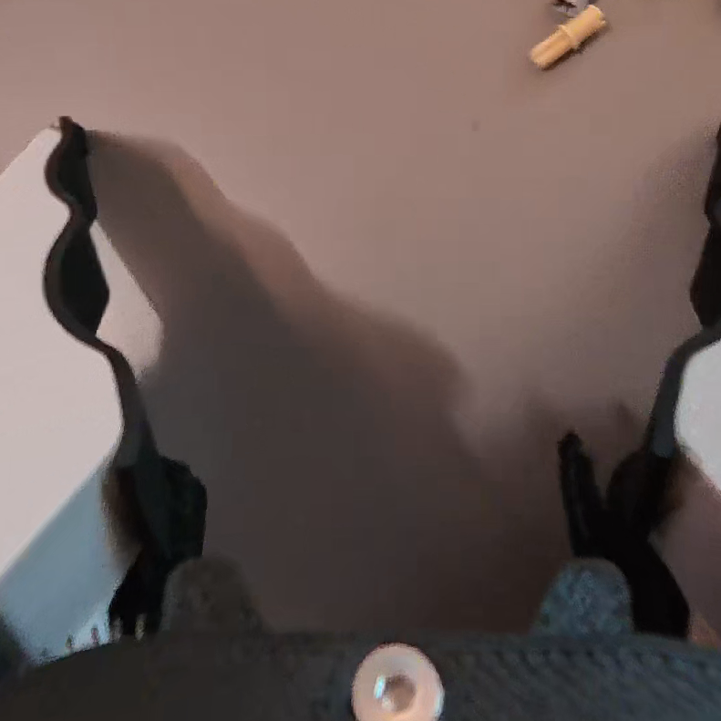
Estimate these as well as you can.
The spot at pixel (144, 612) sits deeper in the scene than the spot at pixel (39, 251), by 5.1cm.
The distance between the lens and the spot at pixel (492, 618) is 14.6cm.
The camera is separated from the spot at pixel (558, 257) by 13.9cm.
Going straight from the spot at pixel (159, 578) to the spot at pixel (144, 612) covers 0.6cm.
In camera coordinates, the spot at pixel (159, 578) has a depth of 14.7cm.
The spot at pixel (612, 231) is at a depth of 13.8cm.
